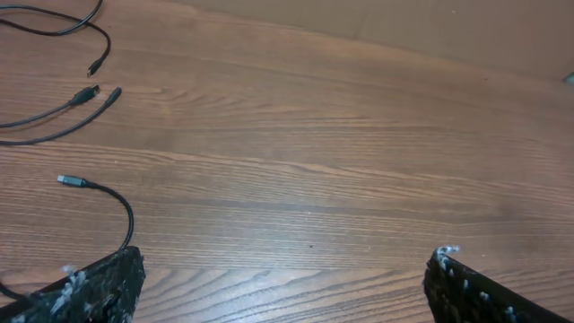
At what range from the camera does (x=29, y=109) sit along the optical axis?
0.396m

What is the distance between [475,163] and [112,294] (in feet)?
2.107

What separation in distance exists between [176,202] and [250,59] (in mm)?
322

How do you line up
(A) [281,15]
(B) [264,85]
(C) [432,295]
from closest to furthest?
(C) [432,295] < (B) [264,85] < (A) [281,15]

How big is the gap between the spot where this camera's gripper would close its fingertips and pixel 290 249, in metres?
0.299

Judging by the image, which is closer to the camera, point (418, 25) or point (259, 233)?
point (259, 233)

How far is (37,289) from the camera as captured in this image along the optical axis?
0.965 ft

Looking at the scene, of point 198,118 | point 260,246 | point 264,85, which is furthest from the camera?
point 264,85

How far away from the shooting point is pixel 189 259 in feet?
1.133

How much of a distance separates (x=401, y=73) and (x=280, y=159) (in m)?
0.402

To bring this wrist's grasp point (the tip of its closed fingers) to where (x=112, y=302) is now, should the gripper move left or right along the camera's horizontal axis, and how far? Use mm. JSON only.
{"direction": "left", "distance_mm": 48}

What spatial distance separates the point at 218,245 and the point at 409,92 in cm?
51.5

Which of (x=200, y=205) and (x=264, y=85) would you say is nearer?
(x=200, y=205)

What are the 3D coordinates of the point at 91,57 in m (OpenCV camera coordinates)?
(-0.322, -0.170, 0.471)

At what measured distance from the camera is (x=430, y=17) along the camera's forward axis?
2.206ft

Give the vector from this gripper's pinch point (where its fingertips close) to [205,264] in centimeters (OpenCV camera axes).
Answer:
(-9.7, 8.8, 25.2)

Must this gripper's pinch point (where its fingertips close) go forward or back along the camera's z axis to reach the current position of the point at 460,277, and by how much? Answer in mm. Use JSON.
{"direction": "back", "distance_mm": 18}

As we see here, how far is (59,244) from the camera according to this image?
32.0cm

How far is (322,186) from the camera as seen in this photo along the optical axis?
0.449 metres

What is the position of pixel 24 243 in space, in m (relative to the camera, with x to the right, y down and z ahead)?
(-0.285, 0.088, 0.312)

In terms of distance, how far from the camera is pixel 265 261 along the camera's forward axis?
367mm

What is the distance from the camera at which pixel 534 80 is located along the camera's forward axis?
82.1 cm

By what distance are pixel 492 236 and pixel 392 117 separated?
0.886 feet

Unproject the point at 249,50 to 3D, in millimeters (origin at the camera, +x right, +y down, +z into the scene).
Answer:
(-76, -222, 580)

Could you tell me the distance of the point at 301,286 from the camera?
361mm

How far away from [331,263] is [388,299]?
88mm

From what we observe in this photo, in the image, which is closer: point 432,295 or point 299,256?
point 432,295
